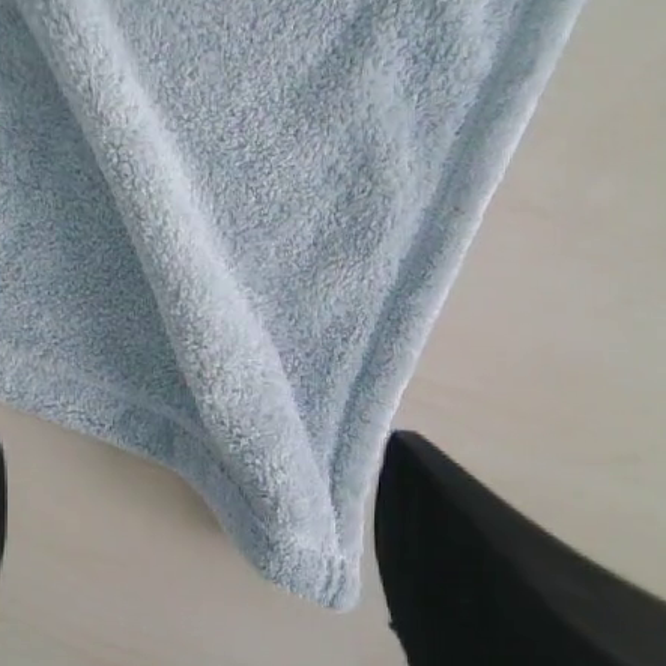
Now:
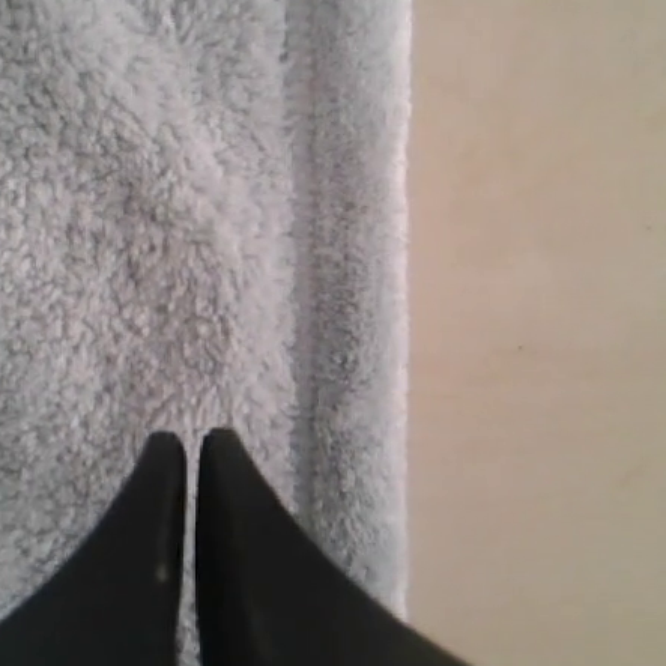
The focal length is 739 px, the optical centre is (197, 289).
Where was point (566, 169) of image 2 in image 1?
[650, 147]
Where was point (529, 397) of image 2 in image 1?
[594, 249]
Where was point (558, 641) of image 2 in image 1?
[565, 371]
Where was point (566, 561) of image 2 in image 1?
[583, 333]
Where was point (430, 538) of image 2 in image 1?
[522, 300]
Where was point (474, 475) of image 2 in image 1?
[554, 277]
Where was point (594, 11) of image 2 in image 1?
out of view
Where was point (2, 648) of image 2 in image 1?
on the gripper
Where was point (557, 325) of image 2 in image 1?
[619, 219]
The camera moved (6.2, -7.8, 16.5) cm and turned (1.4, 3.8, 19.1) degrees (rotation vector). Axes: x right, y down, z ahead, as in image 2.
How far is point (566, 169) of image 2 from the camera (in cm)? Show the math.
Same point in image 1: (650, 147)
Lens distortion: small
Corrected for the turn = (650, 147) rotated by (-1.4, -3.8, -19.1) degrees = (519, 43)
Disparity in y = 43 - 169 = -126 px
Pixels from centre = 43 - 289 = -246 px
Depth = (focal length * move down - pixels from centre * move ahead) / disparity = (739 * (-7.8) - (-246) * 16.5) / (-126) = (-5764.2 - (-4059)) / (-126) = -1705.2 / (-126) = 13.5 cm
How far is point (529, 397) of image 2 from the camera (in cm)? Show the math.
Same point in image 1: (594, 249)
Lens distortion: small
Corrected for the turn = (594, 249) rotated by (-1.4, -3.8, -19.1) degrees = (502, 152)
Disparity in y = 152 - 397 = -245 px
Pixels from centre = 152 - 289 = -137 px
Depth = (focal length * move down - pixels from centre * move ahead) / disparity = (739 * (-7.8) - (-137) * 16.5) / (-245) = (-5764.2 - (-2260.5)) / (-245) = -3503.7 / (-245) = 14.3 cm
